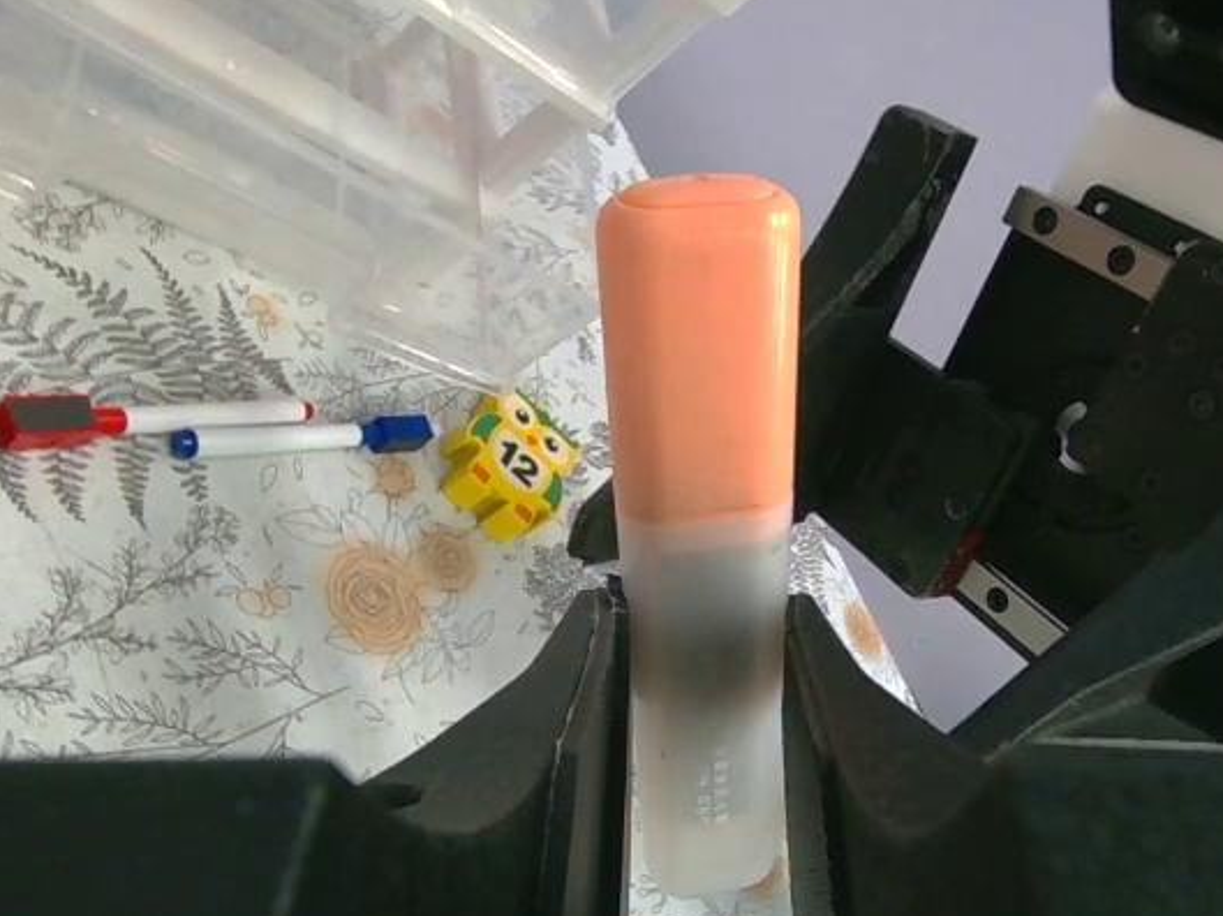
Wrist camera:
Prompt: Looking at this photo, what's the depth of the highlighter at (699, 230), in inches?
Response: 4.4 inches

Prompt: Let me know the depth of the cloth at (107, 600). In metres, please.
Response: 0.291 metres

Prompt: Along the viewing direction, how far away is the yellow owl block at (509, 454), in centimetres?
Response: 43.3 centimetres

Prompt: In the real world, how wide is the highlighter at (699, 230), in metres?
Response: 0.022 metres

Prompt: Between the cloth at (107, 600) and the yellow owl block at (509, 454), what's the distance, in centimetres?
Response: 17.4 centimetres

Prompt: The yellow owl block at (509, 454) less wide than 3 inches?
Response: Yes

